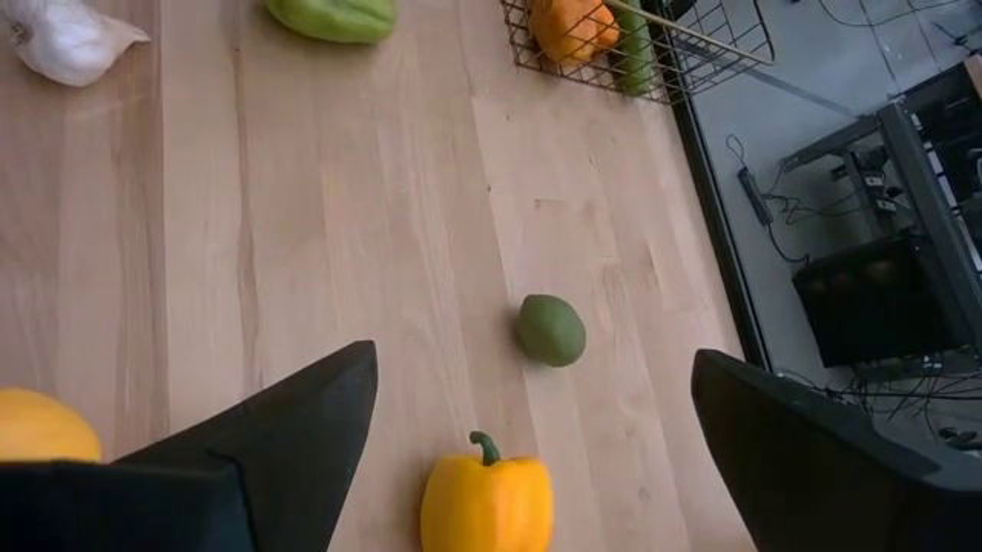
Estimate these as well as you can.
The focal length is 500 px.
**If the image were flipped so that left becomes right, which side of the green fruit at (550, 324) would the garlic bulb at (69, 39) be on, left or right?**
right

**If the wrist camera were remounted upside down, on which side of the gripper would the garlic bulb at (69, 39) show up in its photos, right or left?**
right

**Going from the bottom of the image toward the top, which do you get to later: the garlic bulb at (69, 39) or the yellow pepper at (488, 492)?**
the garlic bulb

**After a quarter turn clockwise of the image, which of the yellow pepper at (488, 492) or the green fruit at (550, 324) lies closer to the right edge?**
the green fruit

**Which side of the photo, bottom or top, should a crop start from so that the garlic bulb at (69, 39) disappears before the green fruit at (550, 324)?**
top

